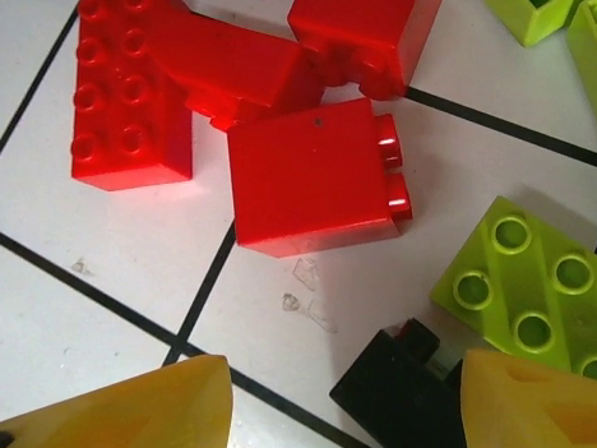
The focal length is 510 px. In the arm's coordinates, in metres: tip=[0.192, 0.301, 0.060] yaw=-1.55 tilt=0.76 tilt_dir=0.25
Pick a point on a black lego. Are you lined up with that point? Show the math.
Black lego: pixel (407, 393)
Where the gripper would land if it went straight down: (361, 372)
Gap right in the image ~ 0.010 m
Gap up in the image ~ -0.004 m
Image right, in the arm's axes = (cos(yaw), sin(yaw)) = (cos(-1.55), sin(-1.55)) = (0.021, -1.000)
Image up, in the arm's axes = (-sin(yaw), cos(yaw)) = (1.000, 0.021)
Move = gap right * image right + gap up * image up = 0.010 * (0.021, -1.000) + (-0.004) * (1.000, 0.021) = (-0.004, -0.010) m
New position = tip + move = (0.192, 0.301) + (-0.004, -0.010) = (0.188, 0.291) m
Distance to move = sqrt((-0.004)**2 + (-0.010)**2) = 0.011 m
Lined up (within 0.02 m)? 0.011 < 0.02, so yes
